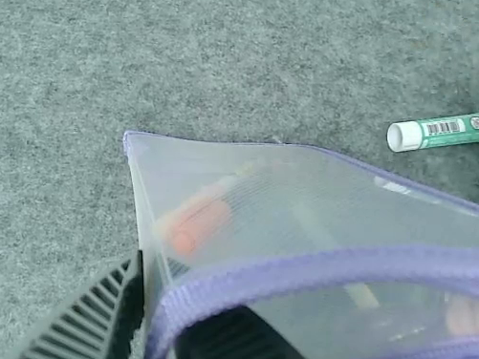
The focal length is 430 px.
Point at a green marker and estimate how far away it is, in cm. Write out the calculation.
Location: (411, 136)
Endpoints: (435, 118), (439, 146)
Size in pixels = sqrt((439 - 435)**2 + (146 - 118)**2) = 28 px
True size ~ 1.8 cm
Depth = focal length * true size / size in pixels = 430 * 1.8 / 28 = 27.6 cm
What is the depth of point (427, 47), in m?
0.324
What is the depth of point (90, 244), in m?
0.280
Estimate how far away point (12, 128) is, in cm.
29.9
